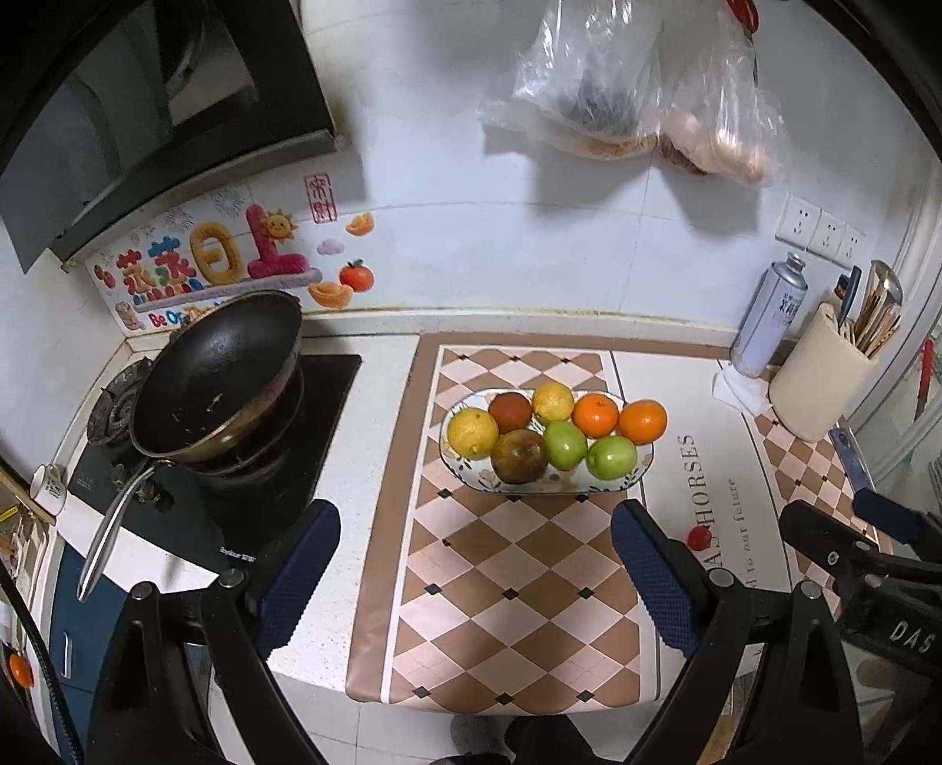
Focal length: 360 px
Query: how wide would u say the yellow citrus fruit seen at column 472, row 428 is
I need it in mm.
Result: Around 58 mm, I'd say.
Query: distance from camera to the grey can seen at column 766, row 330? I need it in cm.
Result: Approximately 46.3 cm.
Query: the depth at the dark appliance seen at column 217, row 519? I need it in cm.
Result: Approximately 39.7 cm.
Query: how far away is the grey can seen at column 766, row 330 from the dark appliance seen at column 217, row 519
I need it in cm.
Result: I get 91.8 cm.
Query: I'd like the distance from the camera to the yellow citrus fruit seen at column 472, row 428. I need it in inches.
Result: Approximately 16.3 in.
